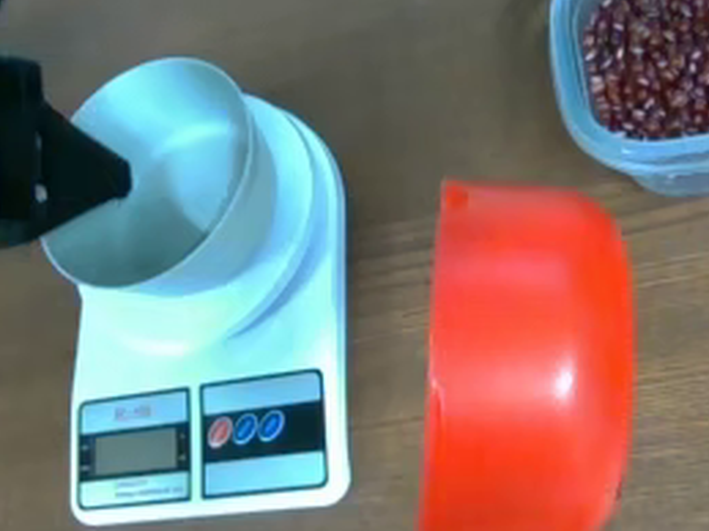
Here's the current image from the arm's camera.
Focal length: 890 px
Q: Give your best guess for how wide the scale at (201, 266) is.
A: 13.8 centimeters.
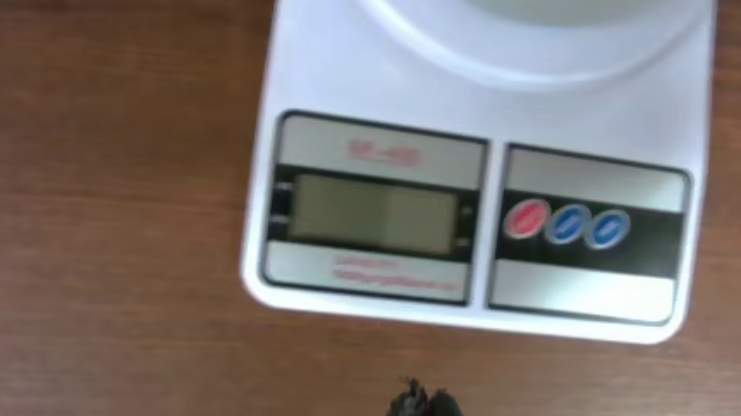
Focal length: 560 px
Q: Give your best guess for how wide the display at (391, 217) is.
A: 2.1 centimeters.
